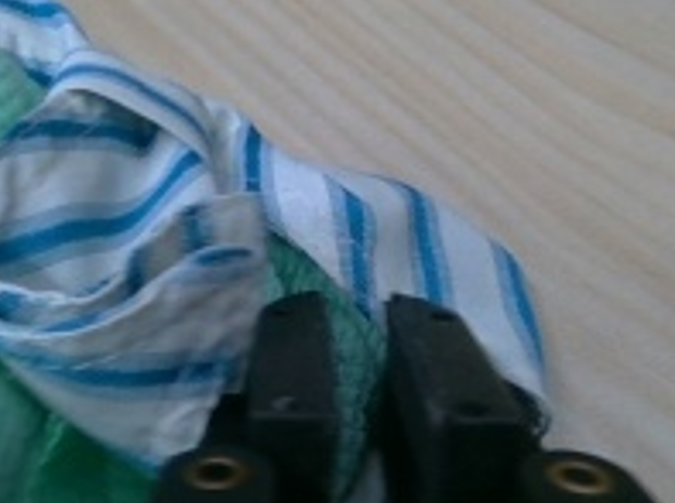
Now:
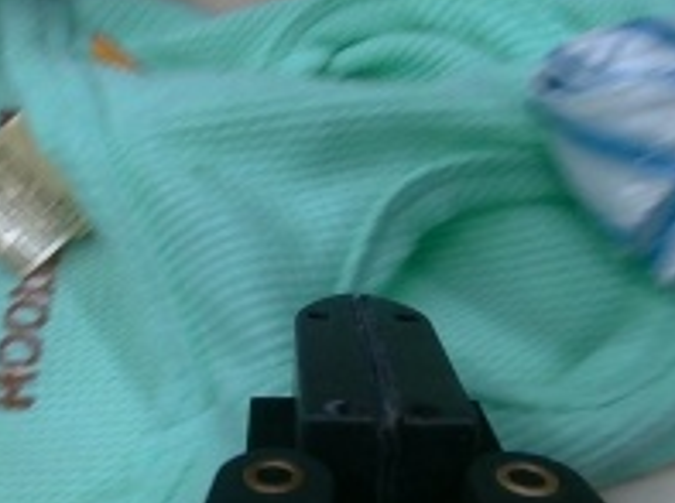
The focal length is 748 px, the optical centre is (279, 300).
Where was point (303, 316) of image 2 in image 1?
moved
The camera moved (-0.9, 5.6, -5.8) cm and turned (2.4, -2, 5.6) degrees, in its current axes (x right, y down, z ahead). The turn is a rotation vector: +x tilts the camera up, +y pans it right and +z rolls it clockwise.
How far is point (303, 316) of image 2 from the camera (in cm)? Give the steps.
Same point in image 1: it moved, so can't triangulate
Estimated depth ~ 9.8 cm
